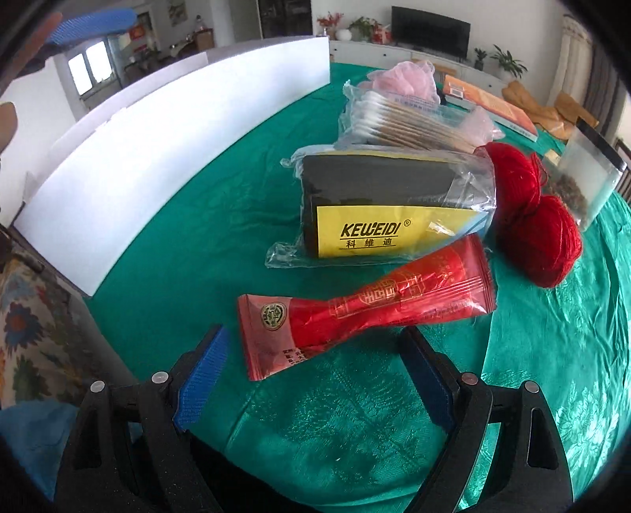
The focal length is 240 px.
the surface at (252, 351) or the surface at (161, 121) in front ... The surface at (252, 351).
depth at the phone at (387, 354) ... No phone visible.
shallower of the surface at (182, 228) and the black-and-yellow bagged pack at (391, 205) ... The black-and-yellow bagged pack at (391, 205).
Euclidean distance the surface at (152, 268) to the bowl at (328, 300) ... Can't see any bowl.
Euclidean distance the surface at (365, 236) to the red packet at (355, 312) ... 39 millimetres.
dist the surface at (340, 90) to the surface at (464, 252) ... 371 millimetres.
